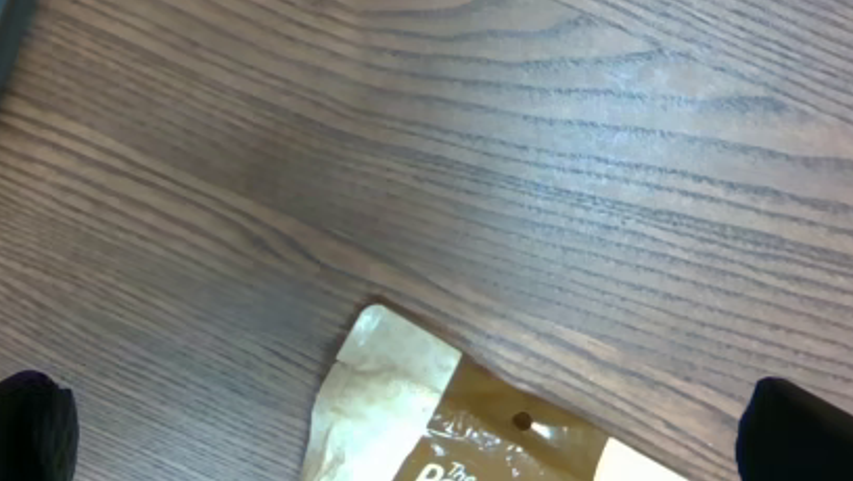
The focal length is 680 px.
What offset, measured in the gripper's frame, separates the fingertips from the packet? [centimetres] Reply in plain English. I'd say 2.3 centimeters to the right, 14.5 centimeters down and 11.5 centimeters forward.
